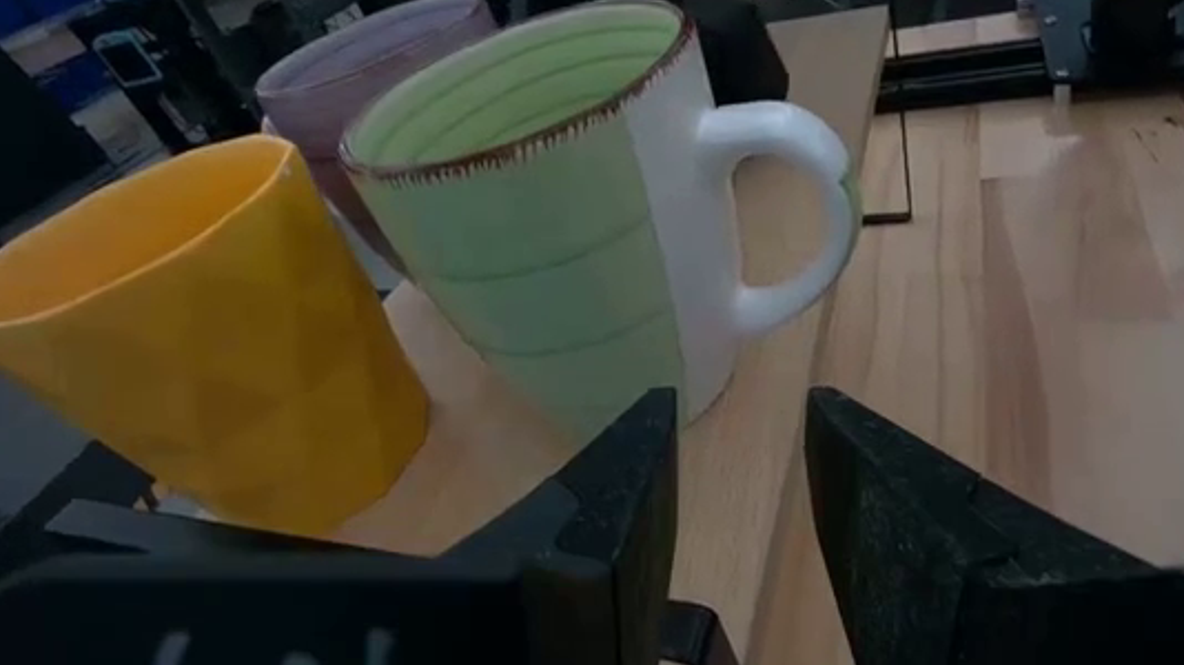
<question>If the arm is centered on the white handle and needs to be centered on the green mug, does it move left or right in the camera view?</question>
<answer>left</answer>
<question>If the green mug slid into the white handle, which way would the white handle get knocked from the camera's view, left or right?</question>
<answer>right</answer>
